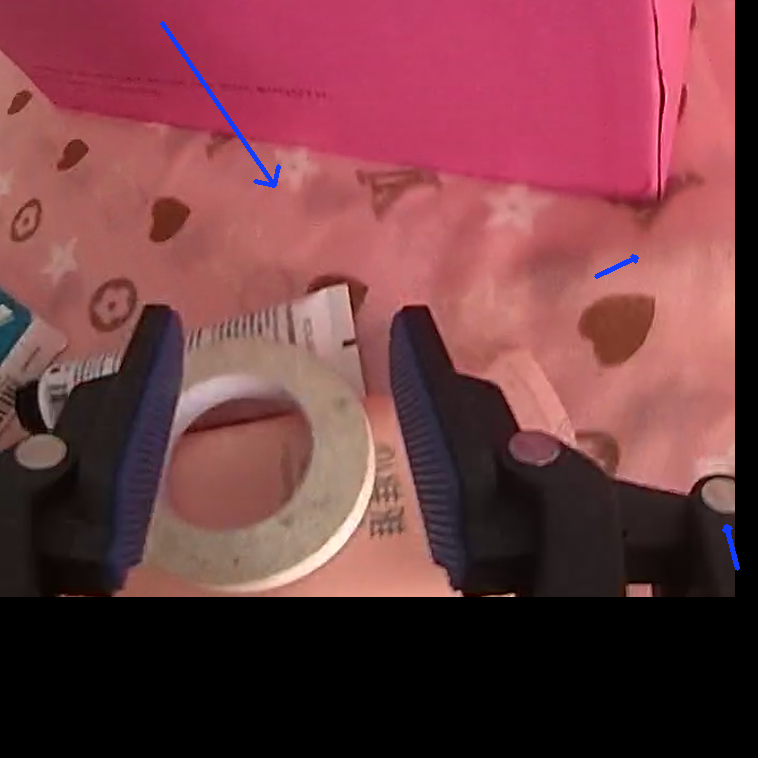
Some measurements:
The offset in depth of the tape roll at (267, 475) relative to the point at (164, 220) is -82 mm.
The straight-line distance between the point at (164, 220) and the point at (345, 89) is 88 mm.
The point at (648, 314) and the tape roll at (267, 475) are 96 mm apart.
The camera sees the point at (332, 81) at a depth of 177 mm.
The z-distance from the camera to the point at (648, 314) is 151 mm.
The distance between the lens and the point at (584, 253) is 166 mm.
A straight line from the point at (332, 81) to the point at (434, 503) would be 126 mm long.
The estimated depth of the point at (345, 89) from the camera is 178 mm.
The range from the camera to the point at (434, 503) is 90 mm.
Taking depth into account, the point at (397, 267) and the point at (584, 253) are 52 mm apart.
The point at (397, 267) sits 185 mm from the camera.
